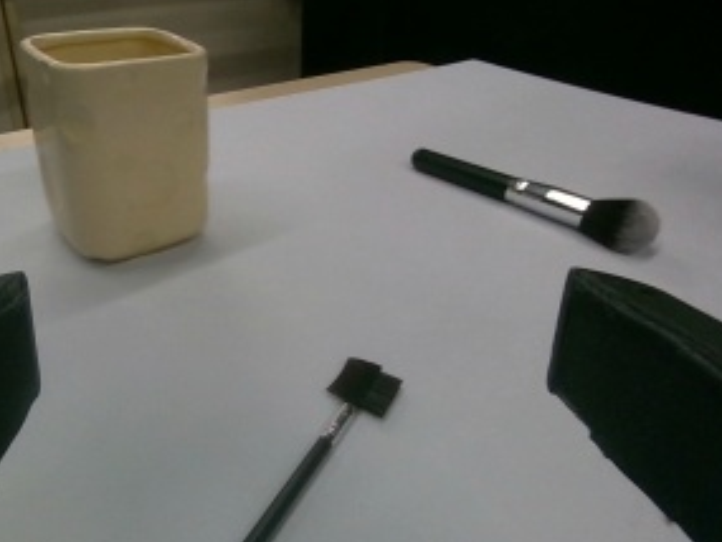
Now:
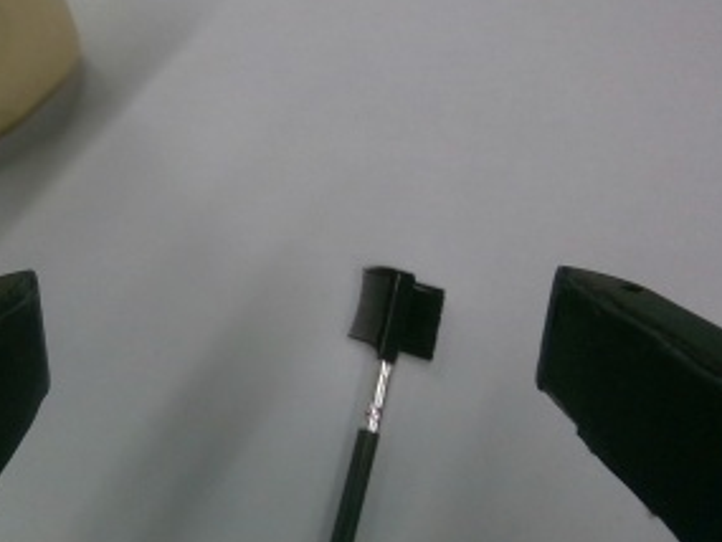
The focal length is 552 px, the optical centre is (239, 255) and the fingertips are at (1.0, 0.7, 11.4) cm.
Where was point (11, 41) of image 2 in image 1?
[173, 196]
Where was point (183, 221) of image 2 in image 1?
[236, 314]
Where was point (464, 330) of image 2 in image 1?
[413, 407]
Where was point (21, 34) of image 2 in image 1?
[180, 195]
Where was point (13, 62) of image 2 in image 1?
[169, 208]
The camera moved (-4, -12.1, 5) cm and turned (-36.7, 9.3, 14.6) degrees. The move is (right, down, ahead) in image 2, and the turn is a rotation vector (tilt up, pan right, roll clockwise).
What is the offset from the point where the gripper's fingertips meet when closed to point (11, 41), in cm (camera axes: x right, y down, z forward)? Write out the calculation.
Match in image 1: (173, 196)
Lens distortion: small
With the camera's turn undone = (173, 196) rotated by (36.7, -9.3, -14.6) degrees = (-39, -220)
Parallax in y = -220 - 41 = -261 px
Pixels from centre = -220 - 255 = -475 px
Depth = (focal length * move down - pixels from centre * move ahead) / parallax = (552 * (-12.1) - (-475) * 5) / (-261) = (-6679.2 - (-2375)) / (-261) = -4304.2 / (-261) = 16.5 cm
Right of the camera = (x - centre x) * depth / focal length = (11 - 239) * 16.5 / 552 = -6.8 cm
Down from the camera = (y - centre y) * depth / focal length = (41 - 255) * 16.5 / 552 = -6.4 cm
Offset = (right, down, depth) - fingertips = (-6.8, -6.4, 16.5) - (1.0, 0.7, 11.4) = (-7.8, -7.1, 5.1) cm
Between the fingers? no
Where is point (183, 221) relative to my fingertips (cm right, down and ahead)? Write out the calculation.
Match in image 1: (236, 314)
Lens distortion: small
With the camera's turn undone = (236, 314) rotated by (36.7, -9.3, -14.6) degrees = (102, -58)
Parallax in y = -58 - 221 = -279 px
Pixels from centre = -58 - 255 = -313 px
Depth = (focal length * move down - pixels from centre * move ahead) / parallax = (552 * (-12.1) - (-313) * 5) / (-279) = (-6679.2 - (-1565)) / (-279) = -5114.2 / (-279) = 18.3 cm
Right of the camera = (x - centre x) * depth / focal length = (183 - 239) * 18.3 / 552 = -1.9 cm
Down from the camera = (y - centre y) * depth / focal length = (221 - 255) * 18.3 / 552 = -1.1 cm
Offset = (right, down, depth) - fingertips = (-1.9, -1.1, 18.3) - (1.0, 0.7, 11.4) = (-2.9, -1.8, 6.9) cm
Between the fingers? no
